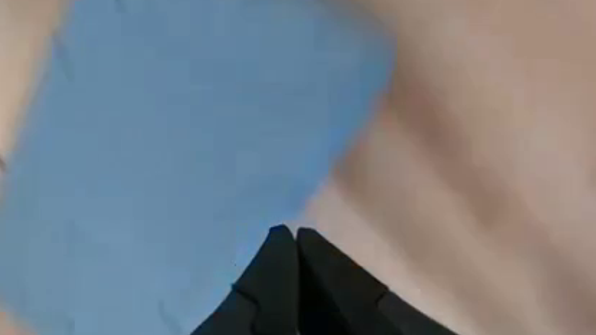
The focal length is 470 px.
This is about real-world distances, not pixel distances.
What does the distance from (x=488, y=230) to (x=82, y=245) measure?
0.208 meters

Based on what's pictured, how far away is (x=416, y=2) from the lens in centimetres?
19.2

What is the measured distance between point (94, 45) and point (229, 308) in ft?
0.631

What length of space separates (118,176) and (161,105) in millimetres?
46

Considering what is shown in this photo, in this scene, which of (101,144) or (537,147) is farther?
(101,144)

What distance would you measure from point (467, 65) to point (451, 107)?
0.058 ft

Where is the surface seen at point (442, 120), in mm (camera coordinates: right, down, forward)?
(60, -20, 204)

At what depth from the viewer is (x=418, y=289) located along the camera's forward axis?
22.7cm

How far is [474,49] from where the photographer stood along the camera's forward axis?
19.4 centimetres

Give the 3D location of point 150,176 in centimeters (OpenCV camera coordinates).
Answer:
(-7.5, 0.4, 23.2)

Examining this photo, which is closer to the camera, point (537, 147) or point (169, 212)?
point (537, 147)

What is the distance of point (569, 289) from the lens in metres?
0.213

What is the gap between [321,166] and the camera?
217 millimetres

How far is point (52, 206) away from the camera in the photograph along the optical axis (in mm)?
248

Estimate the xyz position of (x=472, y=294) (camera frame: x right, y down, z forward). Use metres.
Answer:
(0.080, 0.059, 0.222)

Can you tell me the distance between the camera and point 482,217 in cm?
21.2

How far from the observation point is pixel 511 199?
0.208 meters

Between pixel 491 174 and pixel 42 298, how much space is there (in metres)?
0.255

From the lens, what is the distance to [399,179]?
8.41 inches

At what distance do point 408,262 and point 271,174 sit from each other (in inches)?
2.99
